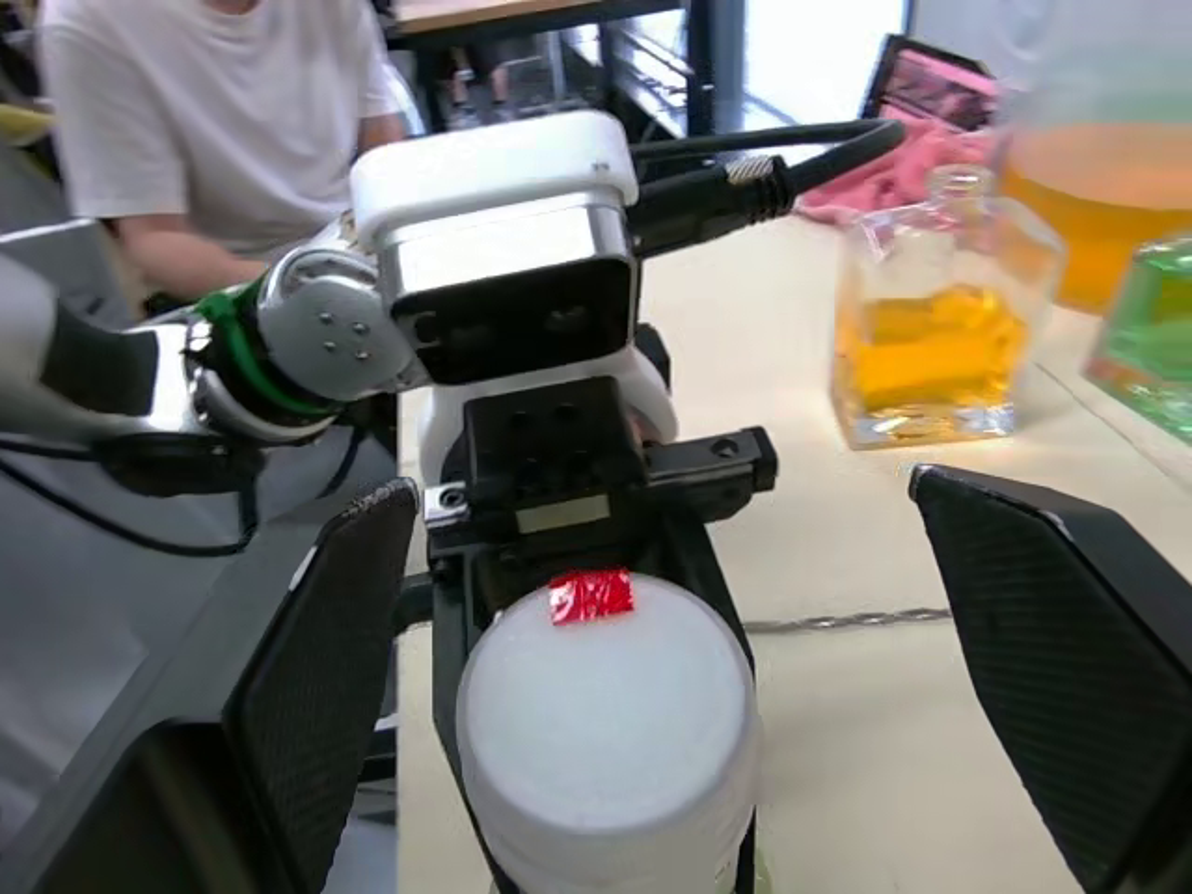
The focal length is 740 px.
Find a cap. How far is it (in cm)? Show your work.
Pixel: (608, 716)
Opposite edges: (457, 733), (757, 733)
Size in the image = 757 - 457 = 300 px
Real size: about 3.9 cm
Depth = focal length * real size / size in the image = 740 * 3.9 / 300 = 9.6 cm
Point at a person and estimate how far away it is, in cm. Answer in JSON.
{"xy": [224, 110], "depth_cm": 89.7}
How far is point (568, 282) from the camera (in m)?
0.12
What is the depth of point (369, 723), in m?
0.08
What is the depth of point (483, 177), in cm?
11.6
